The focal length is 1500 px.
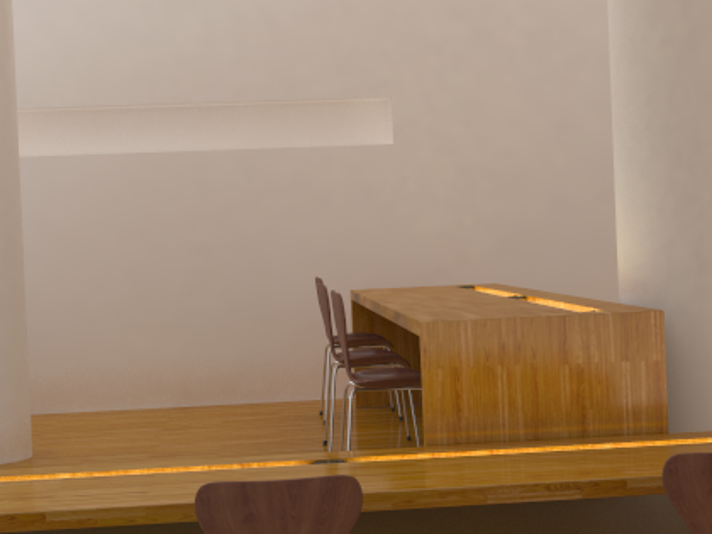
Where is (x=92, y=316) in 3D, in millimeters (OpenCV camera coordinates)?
(-1417, 264, 8131)

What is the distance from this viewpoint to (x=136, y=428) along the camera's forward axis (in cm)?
730

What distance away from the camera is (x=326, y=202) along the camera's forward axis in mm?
8210

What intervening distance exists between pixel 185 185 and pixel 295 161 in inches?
24.0

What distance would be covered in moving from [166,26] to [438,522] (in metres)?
4.34

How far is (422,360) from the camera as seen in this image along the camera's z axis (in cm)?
458

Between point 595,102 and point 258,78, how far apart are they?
73.5 inches

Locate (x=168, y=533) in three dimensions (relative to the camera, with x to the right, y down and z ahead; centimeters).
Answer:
(-55, 79, 448)

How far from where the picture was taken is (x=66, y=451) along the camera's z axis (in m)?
6.55

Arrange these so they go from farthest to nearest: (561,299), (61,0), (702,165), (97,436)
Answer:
(61,0)
(97,436)
(561,299)
(702,165)

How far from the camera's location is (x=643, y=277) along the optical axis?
16.9 ft

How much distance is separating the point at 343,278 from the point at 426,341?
3650 mm

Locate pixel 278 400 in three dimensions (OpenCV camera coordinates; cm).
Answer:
(-42, 73, 821)

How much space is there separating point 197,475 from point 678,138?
2036 mm

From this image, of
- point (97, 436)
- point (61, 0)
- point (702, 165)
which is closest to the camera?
point (702, 165)

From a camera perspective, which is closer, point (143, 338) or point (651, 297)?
point (651, 297)

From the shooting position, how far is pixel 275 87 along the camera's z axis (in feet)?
26.8

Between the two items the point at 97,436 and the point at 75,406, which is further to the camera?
the point at 75,406

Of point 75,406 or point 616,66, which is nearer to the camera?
point 616,66

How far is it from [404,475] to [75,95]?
4.64 m

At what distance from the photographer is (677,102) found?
5.06 metres

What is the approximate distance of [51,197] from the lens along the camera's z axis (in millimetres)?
8102

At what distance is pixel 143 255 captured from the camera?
321 inches
